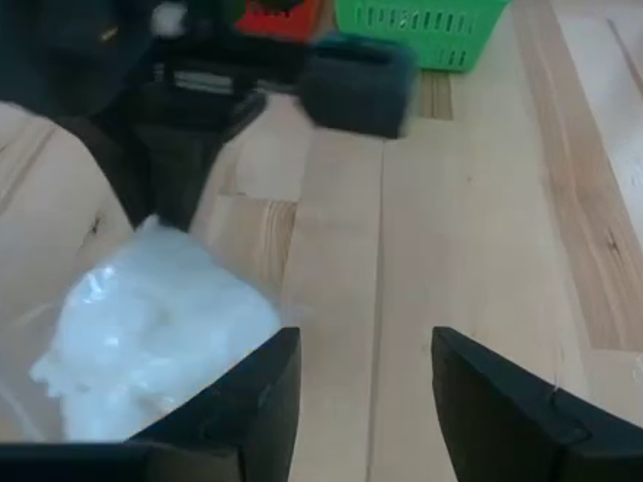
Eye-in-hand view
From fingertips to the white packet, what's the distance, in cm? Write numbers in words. Nine centimetres
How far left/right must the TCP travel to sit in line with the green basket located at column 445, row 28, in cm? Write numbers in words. Right by six centimetres
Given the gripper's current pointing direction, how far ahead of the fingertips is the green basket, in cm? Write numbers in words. Twenty-three centimetres
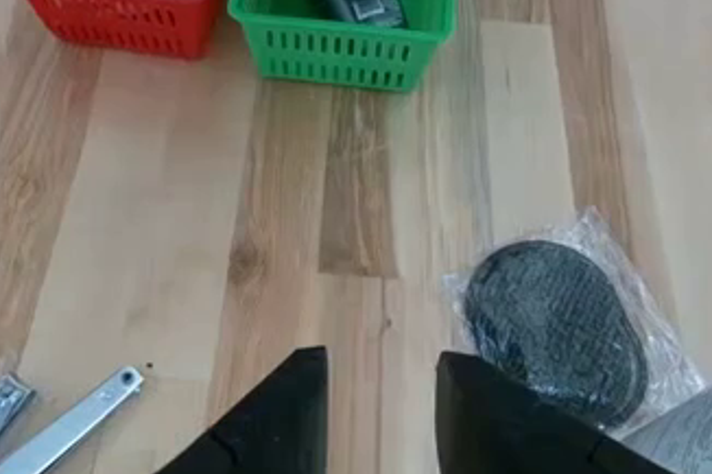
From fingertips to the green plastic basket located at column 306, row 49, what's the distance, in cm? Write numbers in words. Twenty-nine centimetres
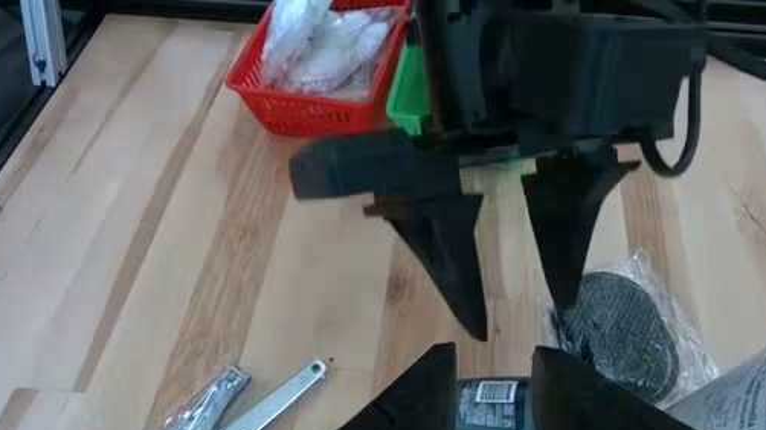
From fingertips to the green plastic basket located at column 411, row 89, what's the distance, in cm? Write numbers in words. Thirty-four centimetres
